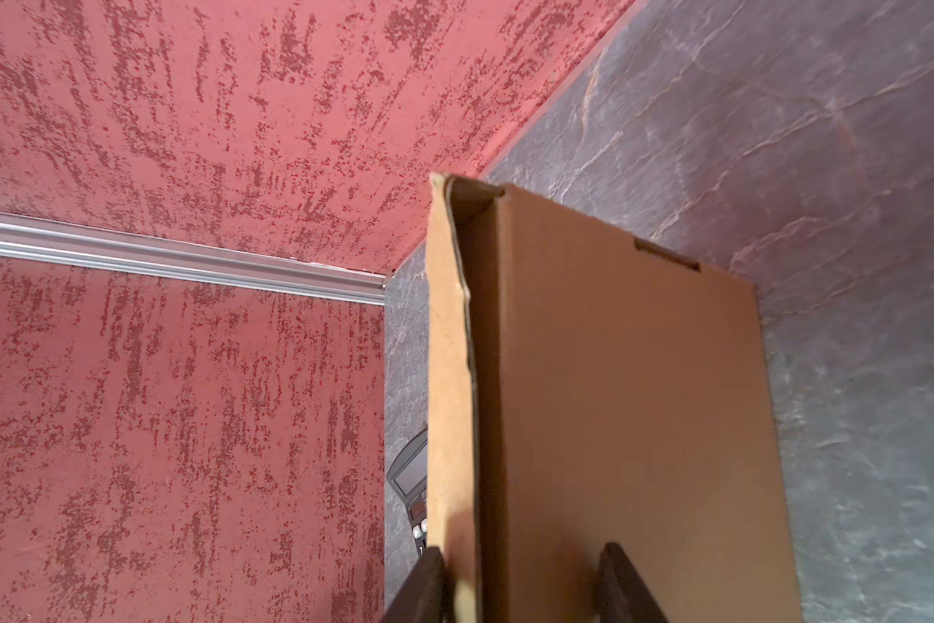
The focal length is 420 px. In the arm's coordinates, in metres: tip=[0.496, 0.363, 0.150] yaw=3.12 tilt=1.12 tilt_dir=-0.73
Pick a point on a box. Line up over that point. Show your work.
Box: pixel (600, 420)
Spot straight below the gripper: (707, 517)
Offset right in the picture ≈ 0.007 m (as if seen from straight overhead; perspective puts the point's pixel left of the landing spot)
Offset up in the picture ≈ 0.030 m
Picture right, in the arm's axes = (cos(yaw), sin(yaw)) = (cos(3.12), sin(3.12)) = (-1.000, 0.022)
Picture up, in the arm's axes = (-sin(yaw), cos(yaw)) = (-0.022, -1.000)
Move = offset right × picture right + offset up × picture up = 0.007 × (-1.000, 0.022) + 0.030 × (-0.022, -1.000) = (-0.008, -0.030) m
Goal = tip + move = (0.496, 0.363) + (-0.008, -0.030) = (0.488, 0.333) m
Distance to move = √((-0.008)² + (-0.030)²) = 0.031 m
Lined up before the move (within 0.02 m)? 0.031 ≥ 0.02, so no
